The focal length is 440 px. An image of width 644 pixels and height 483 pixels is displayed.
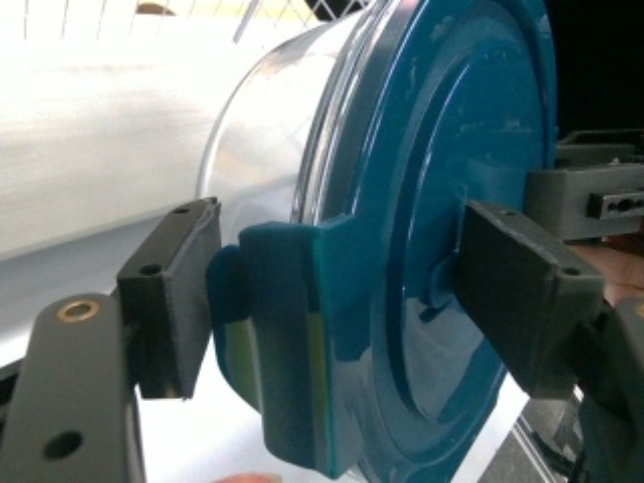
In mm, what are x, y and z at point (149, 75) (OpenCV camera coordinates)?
(-139, -134, 348)

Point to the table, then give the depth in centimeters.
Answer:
(37,192), 25.7 centimeters

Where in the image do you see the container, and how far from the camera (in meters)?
(369, 202), 0.083 meters

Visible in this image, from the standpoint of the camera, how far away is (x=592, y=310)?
73 millimetres

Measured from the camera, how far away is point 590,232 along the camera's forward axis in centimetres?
15.3

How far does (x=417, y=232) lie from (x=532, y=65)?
0.277ft

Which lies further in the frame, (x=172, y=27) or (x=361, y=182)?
(x=172, y=27)

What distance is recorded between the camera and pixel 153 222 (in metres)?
0.305

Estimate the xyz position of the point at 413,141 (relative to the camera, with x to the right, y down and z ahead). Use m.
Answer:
(0.019, -0.021, 0.091)

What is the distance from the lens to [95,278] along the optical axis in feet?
0.876

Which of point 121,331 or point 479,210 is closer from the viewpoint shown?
point 121,331

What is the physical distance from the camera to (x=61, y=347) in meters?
0.063

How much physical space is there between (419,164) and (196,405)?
0.231 meters

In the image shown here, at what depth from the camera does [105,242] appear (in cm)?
28.1

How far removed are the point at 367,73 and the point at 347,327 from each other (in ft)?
0.160

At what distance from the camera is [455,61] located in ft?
0.329

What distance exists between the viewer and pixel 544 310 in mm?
74

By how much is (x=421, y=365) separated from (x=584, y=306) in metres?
0.046

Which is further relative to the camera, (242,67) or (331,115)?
(242,67)
